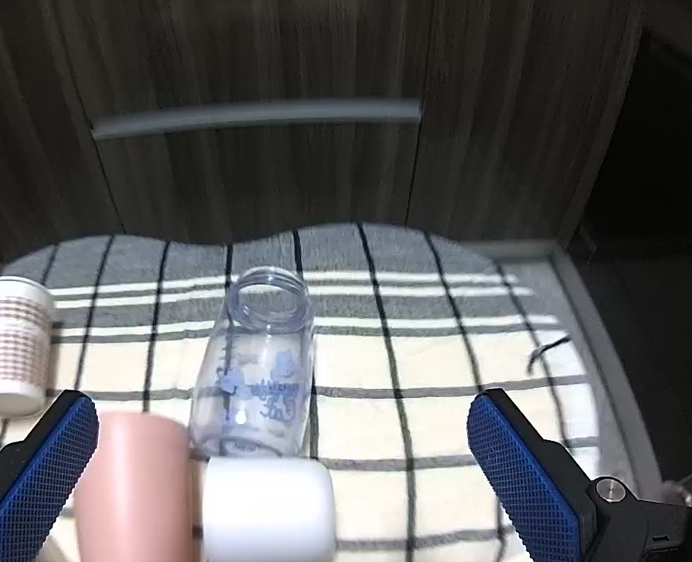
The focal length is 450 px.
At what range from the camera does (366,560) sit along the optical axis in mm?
233

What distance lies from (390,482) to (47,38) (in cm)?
77.6

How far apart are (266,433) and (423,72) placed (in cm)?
64.4

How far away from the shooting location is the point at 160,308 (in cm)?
35.0

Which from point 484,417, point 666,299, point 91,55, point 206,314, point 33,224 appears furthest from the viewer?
point 33,224

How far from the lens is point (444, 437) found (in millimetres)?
291

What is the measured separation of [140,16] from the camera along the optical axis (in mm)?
548

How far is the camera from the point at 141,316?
0.34 m

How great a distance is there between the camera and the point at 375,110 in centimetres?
72.8

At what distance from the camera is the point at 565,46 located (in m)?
0.65

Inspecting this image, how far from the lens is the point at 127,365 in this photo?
312 mm

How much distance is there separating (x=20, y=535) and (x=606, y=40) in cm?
93.2

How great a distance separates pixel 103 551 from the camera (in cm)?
17.2

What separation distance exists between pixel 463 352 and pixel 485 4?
0.57 metres

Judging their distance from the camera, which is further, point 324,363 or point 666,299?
point 666,299

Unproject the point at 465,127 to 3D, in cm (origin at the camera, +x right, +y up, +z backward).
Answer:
(22.4, 27.5, -76.9)

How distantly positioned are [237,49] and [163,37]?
12.1cm

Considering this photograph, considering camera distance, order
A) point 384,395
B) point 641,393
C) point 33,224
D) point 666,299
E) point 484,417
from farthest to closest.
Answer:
point 33,224 → point 641,393 → point 666,299 → point 384,395 → point 484,417

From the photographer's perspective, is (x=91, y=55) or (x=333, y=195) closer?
(x=91, y=55)

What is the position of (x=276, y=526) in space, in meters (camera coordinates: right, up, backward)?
(-0.030, -0.119, -0.193)

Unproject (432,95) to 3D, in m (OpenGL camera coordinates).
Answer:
(0.156, 0.314, -0.718)

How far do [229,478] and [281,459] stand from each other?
3.1cm

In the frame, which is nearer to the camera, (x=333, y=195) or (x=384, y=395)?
(x=384, y=395)
